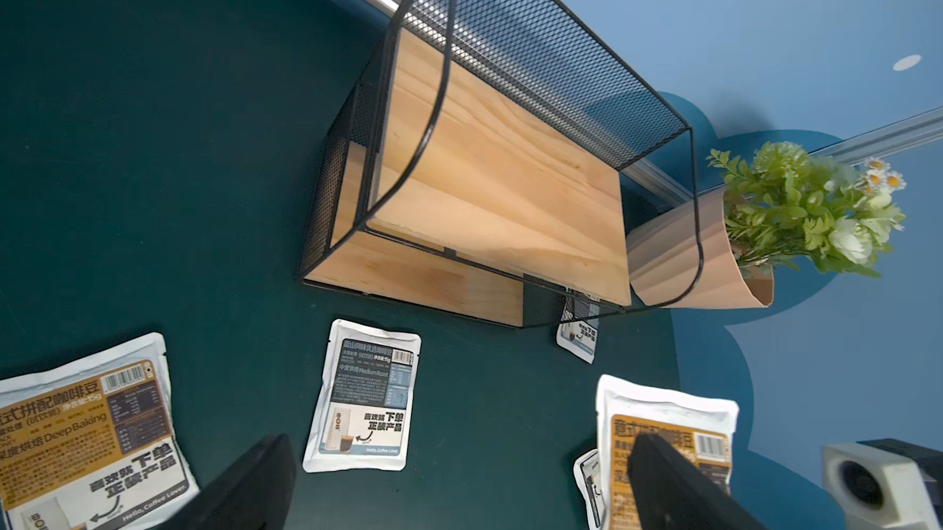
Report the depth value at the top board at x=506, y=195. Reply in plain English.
Roughly 0.285 metres from the viewpoint.

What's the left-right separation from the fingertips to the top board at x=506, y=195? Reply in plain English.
About 0.034 metres to the right, I think.

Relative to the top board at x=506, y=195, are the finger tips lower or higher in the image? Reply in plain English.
The finger tips are lower in the image.

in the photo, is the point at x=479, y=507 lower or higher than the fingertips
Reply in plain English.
The point at x=479, y=507 is lower in the photo.

